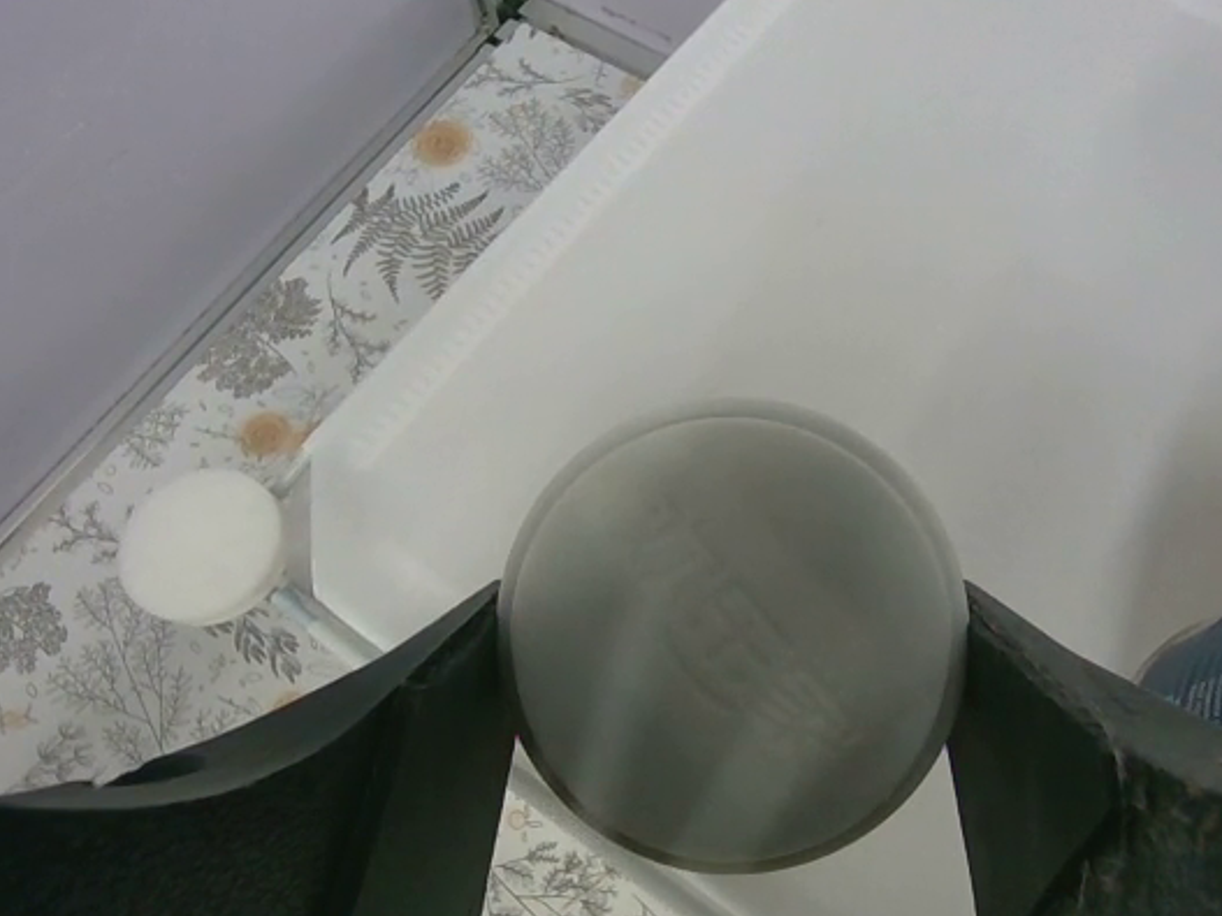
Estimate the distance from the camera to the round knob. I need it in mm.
approx. 200 mm
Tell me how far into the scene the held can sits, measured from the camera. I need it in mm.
approx. 128 mm
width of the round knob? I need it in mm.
approx. 37 mm
